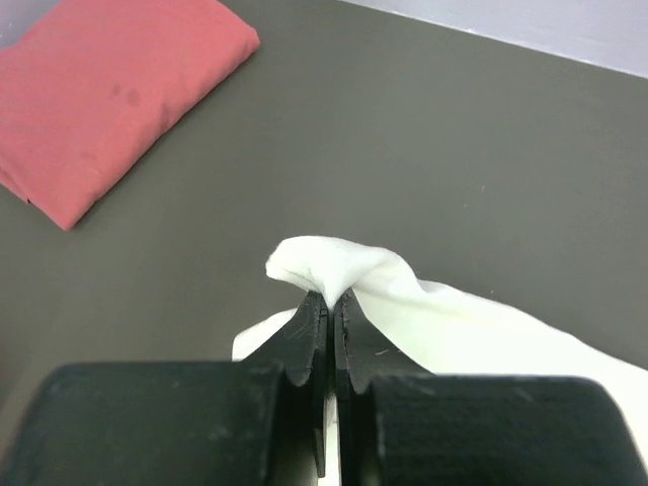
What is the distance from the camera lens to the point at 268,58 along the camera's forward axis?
383mm

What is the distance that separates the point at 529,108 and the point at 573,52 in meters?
0.08

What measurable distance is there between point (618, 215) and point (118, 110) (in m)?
0.42

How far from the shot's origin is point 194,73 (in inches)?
13.57

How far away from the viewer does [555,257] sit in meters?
0.31

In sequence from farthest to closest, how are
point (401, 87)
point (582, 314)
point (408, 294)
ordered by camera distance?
point (401, 87) → point (582, 314) → point (408, 294)

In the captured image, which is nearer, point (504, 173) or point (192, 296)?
point (192, 296)

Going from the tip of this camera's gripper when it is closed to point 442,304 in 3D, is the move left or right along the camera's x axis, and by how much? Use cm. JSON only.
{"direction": "right", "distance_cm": 7.5}

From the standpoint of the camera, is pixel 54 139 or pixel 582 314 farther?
pixel 54 139

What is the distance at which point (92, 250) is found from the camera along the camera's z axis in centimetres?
31.5

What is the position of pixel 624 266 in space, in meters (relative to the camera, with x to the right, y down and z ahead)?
(0.230, 0.018, 0.305)

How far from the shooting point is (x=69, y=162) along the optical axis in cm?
31.8

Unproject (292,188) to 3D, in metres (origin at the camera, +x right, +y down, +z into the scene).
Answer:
(-0.031, -0.046, 0.333)

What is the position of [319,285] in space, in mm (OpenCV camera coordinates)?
(-3, 14, 138)

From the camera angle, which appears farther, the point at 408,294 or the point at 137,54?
the point at 137,54

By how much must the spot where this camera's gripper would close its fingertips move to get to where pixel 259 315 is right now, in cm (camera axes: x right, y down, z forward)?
(-5.3, 3.4, 14.6)

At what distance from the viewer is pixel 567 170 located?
336 millimetres

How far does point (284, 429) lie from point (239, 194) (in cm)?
30.3

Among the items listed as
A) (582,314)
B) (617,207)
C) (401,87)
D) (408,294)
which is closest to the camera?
(408,294)

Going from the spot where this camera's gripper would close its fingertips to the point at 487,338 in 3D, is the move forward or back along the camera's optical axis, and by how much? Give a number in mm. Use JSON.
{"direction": "forward", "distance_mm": 120}

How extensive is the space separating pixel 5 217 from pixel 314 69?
299mm

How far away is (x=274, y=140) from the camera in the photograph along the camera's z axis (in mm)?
350

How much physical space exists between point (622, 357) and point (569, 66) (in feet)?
0.89

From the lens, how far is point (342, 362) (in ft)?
0.26

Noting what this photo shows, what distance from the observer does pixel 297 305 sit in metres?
0.30

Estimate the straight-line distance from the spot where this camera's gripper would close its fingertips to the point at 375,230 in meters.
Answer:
0.18

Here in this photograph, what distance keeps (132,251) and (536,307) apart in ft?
1.04
